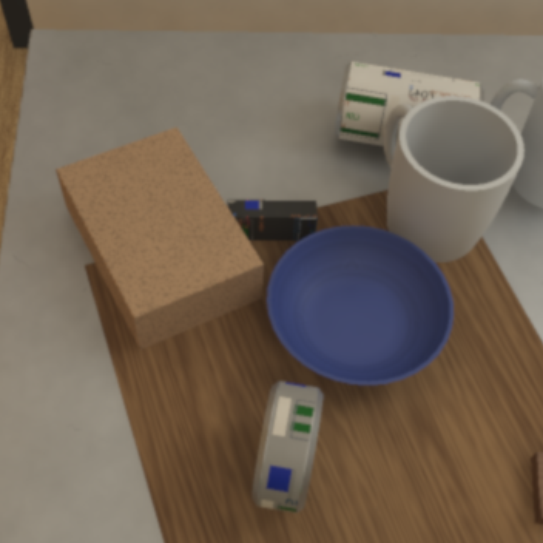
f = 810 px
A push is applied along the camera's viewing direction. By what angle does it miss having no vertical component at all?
56°
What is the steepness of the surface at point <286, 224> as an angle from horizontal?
88°
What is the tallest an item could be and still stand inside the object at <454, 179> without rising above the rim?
0.09 m
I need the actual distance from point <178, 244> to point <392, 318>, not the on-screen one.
0.18 m
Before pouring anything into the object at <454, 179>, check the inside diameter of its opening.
0.09 m
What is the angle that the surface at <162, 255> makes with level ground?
0°
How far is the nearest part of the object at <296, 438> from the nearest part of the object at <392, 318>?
0.02 m
